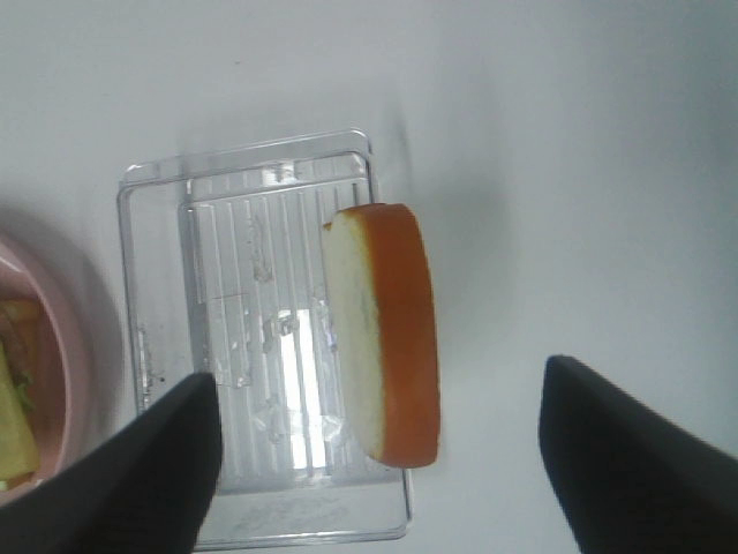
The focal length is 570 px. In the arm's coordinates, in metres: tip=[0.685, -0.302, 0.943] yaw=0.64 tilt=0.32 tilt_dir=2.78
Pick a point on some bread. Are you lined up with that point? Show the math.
Bread: pixel (381, 294)
Spot straight below the gripper: (401, 333)
Offset right in the picture ≈ -0.007 m
Offset up in the picture ≈ 0.013 m
Picture right, in the arm's axes = (cos(yaw), sin(yaw)) = (cos(0.64), sin(0.64)) = (0.802, 0.597)
Picture up, in the arm's axes = (-sin(yaw), cos(yaw)) = (-0.597, 0.802)
Move = offset right * picture right + offset up * picture up = -0.007 * (0.802, 0.597) + 0.013 * (-0.597, 0.802) = (-0.013, 0.006) m
New position = tip + move = (0.685, -0.302) + (-0.013, 0.006) = (0.672, -0.296) m
Distance to move = sqrt((-0.013)^2 + 0.006^2) = 0.014 m
Lined up (within 0.02 m)? 0.014 < 0.02, so yes
